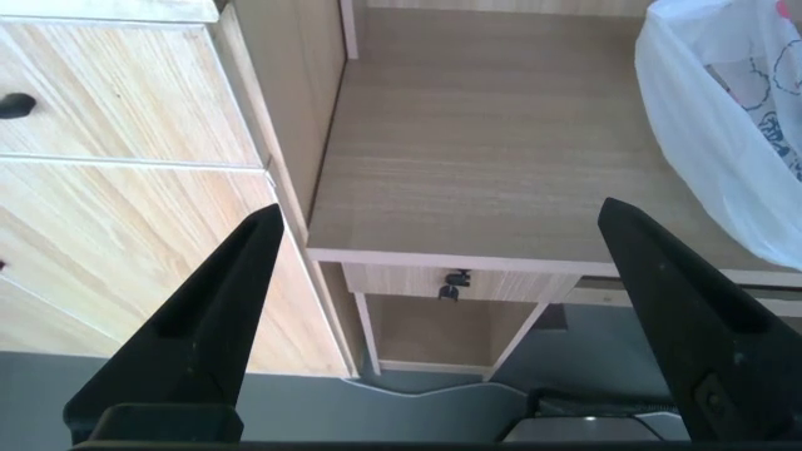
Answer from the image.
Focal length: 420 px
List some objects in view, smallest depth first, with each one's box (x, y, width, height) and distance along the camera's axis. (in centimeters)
- wooden desk: [308, 9, 494, 361]; 51.0 cm
- white plastic bag: [635, 0, 167, 271]; 55.0 cm

